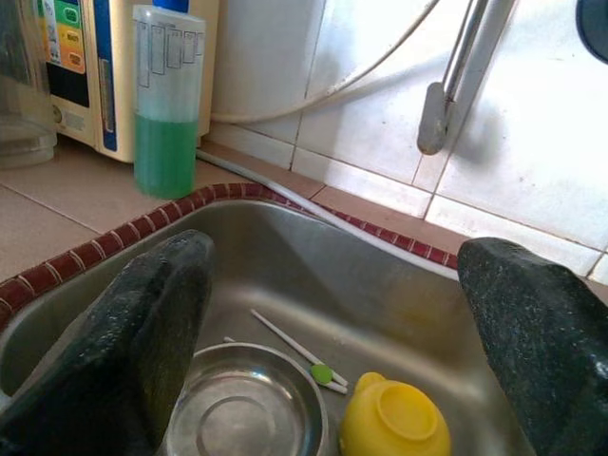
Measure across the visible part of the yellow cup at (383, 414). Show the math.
Real span ≈ 9.2 cm
Endpoints: (344, 414), (442, 414)
Apparent span = 442 - 344 = 98 px
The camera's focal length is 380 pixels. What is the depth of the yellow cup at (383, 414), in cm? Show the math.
Depth = focal length × real span / apparent span = 380 × 9.2 / 98 = 35.7 cm
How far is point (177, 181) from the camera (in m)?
0.390
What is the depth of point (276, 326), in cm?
48.5
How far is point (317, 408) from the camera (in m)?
0.372
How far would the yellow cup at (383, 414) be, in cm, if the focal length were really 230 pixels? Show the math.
Depth = focal length × real span / apparent span = 230 × 9.2 / 98 = 21.6 cm
